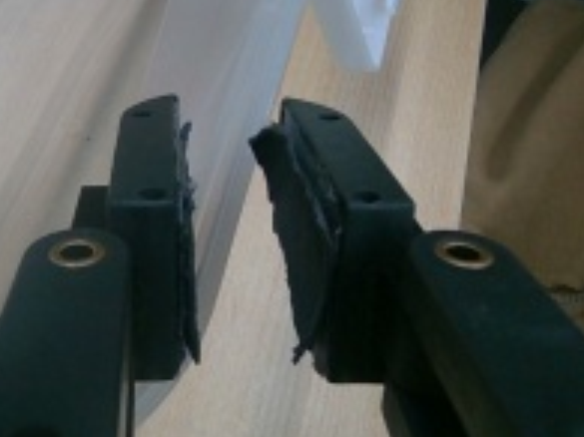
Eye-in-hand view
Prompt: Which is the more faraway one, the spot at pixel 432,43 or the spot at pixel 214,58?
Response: the spot at pixel 432,43

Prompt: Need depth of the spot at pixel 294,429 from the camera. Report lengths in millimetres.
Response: approximately 194 millimeters

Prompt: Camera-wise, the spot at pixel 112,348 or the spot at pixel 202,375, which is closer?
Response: the spot at pixel 112,348

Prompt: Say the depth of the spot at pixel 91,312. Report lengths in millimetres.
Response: approximately 65 millimeters

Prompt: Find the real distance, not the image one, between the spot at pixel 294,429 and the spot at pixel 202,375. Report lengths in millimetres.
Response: approximately 31 millimeters

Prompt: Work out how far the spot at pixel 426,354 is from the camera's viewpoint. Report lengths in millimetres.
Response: approximately 74 millimeters

